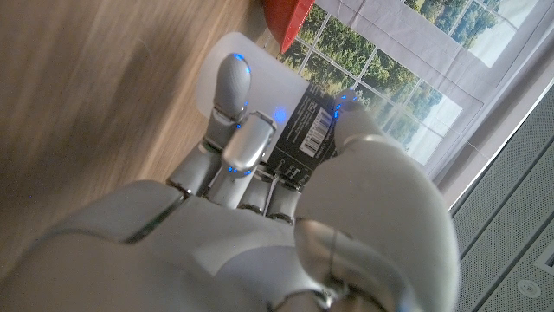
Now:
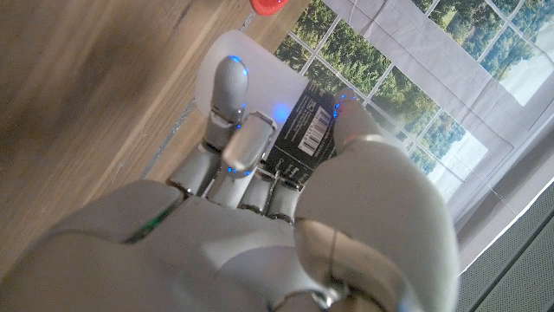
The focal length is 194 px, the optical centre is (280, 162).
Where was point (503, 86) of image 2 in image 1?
[472, 53]
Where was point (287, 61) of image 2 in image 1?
[290, 58]
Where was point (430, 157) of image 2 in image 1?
[414, 120]
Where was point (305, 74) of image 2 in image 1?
[306, 66]
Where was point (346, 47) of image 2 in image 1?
[337, 38]
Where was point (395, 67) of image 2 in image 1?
[379, 49]
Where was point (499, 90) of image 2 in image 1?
[468, 57]
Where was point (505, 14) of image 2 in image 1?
out of view
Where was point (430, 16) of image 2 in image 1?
[405, 2]
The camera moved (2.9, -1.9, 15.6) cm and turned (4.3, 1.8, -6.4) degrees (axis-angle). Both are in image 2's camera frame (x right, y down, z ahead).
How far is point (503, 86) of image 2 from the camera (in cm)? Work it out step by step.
In image 1: (472, 53)
Lens distortion: small, but non-square pixels can throw off triangulation
Depth ≈ 57.5 cm
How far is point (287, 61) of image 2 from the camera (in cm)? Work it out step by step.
In image 1: (290, 58)
Lens distortion: small, but non-square pixels can throw off triangulation
Depth ≈ 55.0 cm
